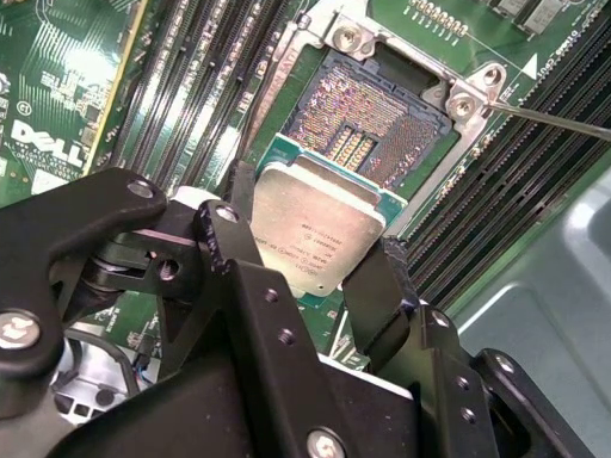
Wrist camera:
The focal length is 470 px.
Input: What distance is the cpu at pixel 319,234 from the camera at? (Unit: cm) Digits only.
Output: 14.8
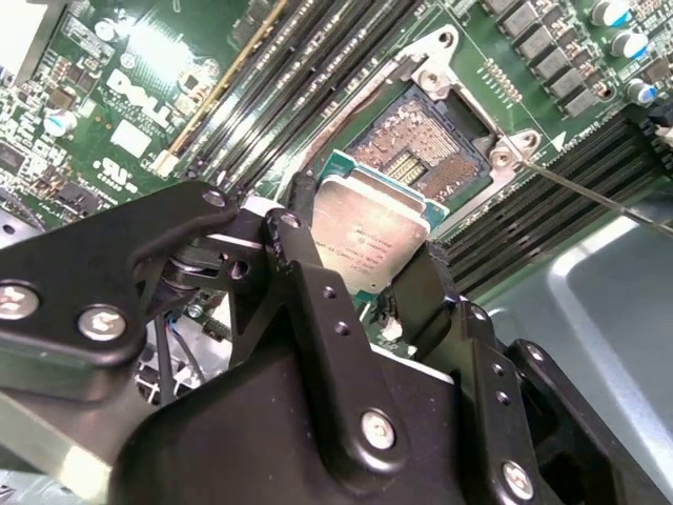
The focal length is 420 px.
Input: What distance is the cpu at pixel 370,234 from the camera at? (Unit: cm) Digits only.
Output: 14.7
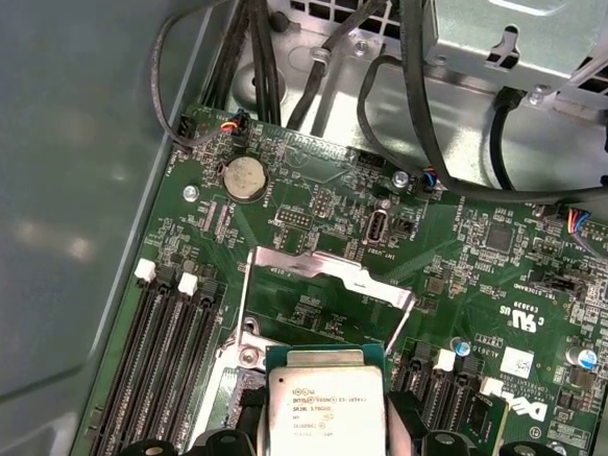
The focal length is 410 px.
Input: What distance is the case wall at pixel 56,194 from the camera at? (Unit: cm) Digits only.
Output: 13.3
